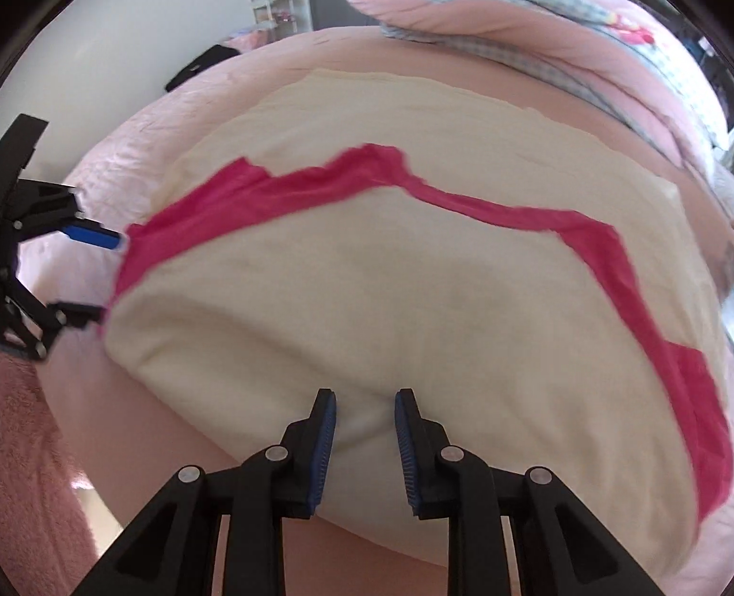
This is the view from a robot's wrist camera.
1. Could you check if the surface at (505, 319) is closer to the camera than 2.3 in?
No
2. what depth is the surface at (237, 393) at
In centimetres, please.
11.9 cm
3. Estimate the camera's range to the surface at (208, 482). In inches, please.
2.3 in
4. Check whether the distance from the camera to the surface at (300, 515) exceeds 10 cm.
No
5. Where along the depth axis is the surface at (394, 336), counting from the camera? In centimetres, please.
12.9 cm
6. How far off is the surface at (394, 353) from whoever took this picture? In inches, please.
4.9 in
